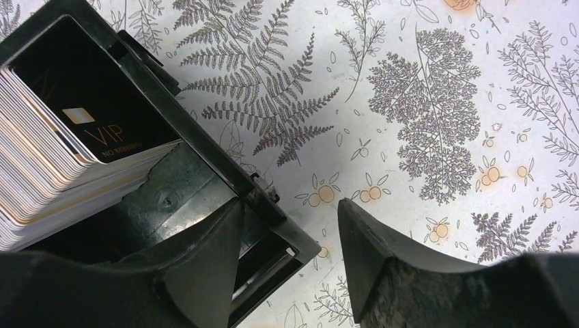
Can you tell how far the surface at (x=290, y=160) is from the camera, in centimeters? Depth: 21.4 centimeters.
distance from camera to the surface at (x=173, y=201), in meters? It's roughly 0.208 meters from the lens.
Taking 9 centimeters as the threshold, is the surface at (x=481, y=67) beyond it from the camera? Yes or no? Yes.
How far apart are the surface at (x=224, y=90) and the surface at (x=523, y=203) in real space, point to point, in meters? Estimated: 0.245 meters.
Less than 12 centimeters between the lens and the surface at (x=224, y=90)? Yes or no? No.
